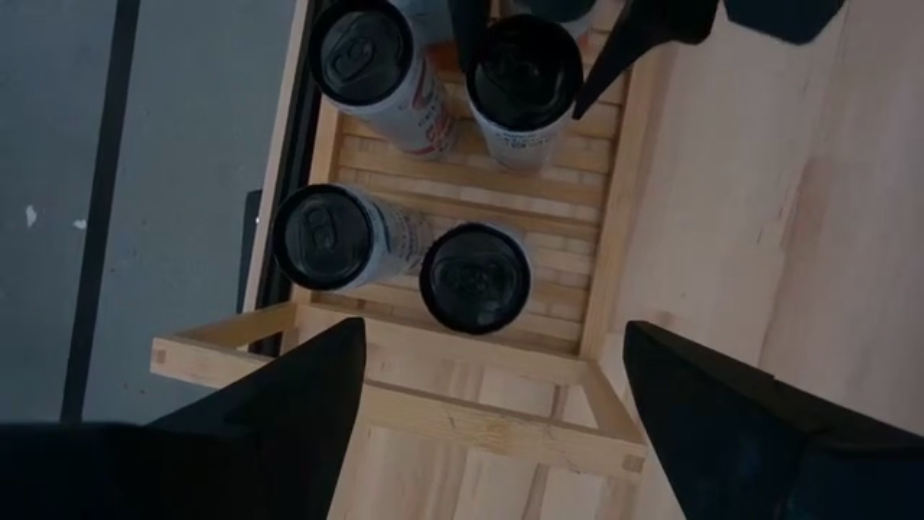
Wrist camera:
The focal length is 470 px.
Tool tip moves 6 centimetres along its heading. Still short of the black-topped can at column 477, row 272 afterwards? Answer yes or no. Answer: yes
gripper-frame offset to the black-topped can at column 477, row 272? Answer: left by 0.5 centimetres; down by 2.6 centimetres; forward by 11.6 centimetres
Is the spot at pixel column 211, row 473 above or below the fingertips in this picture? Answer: below
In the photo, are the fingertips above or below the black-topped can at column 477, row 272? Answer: below
